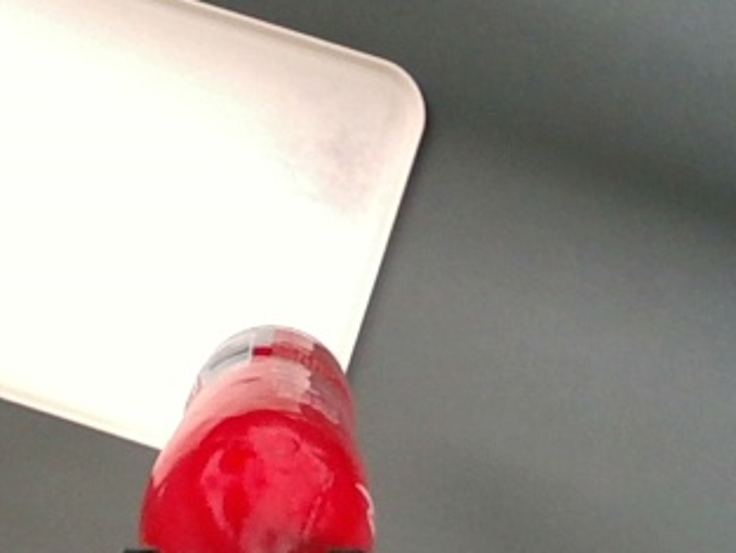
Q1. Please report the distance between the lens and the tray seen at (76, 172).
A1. 21.6 inches.

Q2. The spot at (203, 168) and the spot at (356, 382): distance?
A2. 6.4 inches.

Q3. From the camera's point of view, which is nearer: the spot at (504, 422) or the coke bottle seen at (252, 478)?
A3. The coke bottle seen at (252, 478).

